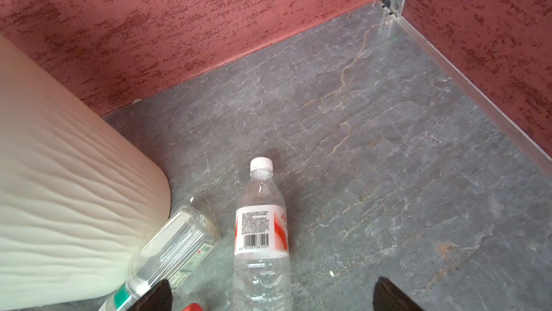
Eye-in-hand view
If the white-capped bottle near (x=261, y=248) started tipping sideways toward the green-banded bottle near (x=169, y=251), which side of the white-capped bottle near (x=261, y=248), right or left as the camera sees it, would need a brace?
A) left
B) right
A
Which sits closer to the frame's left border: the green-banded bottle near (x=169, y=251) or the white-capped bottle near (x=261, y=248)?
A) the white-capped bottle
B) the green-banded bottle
B
